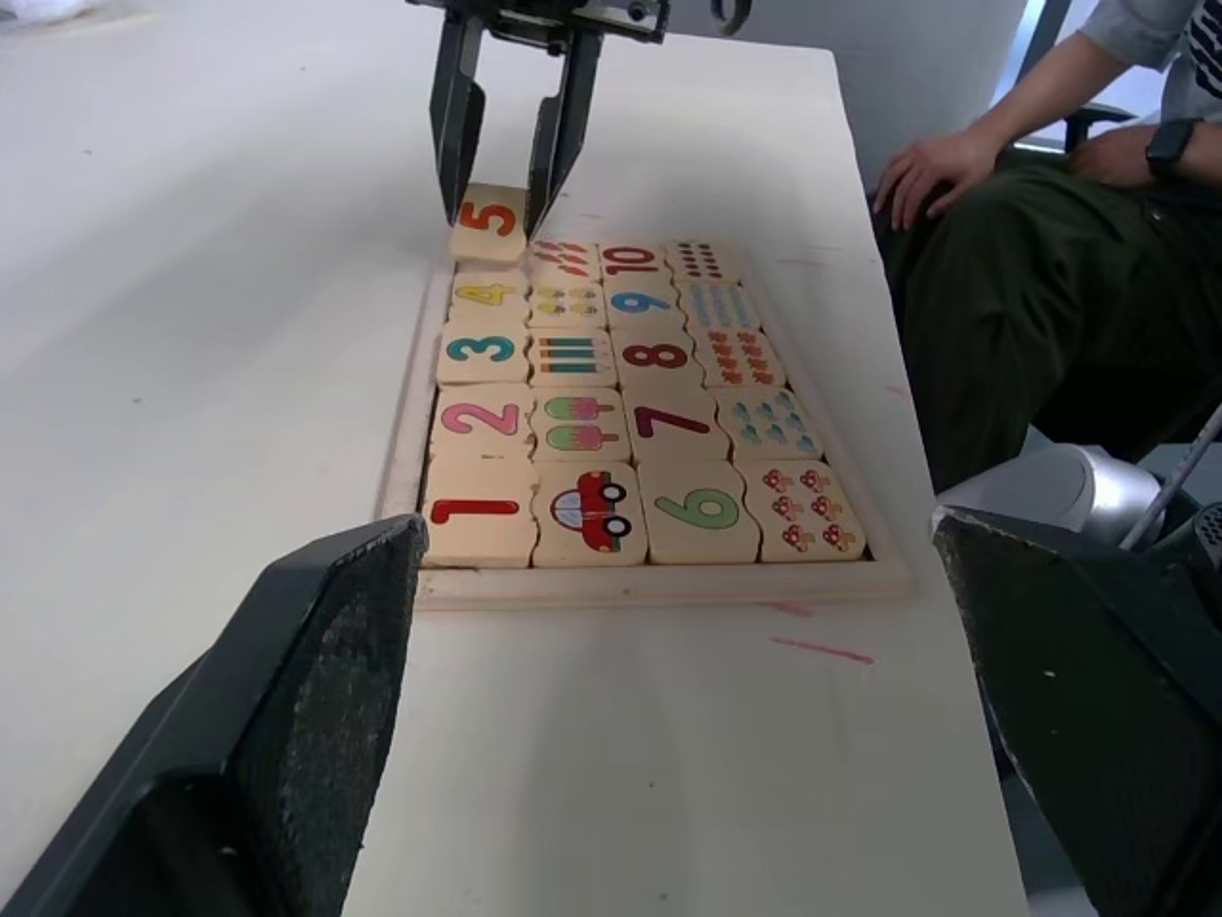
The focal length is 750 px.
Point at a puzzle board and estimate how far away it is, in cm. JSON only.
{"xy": [617, 440], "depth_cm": 21.3}
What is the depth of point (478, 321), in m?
0.259
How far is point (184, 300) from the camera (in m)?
0.264
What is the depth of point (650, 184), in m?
0.393
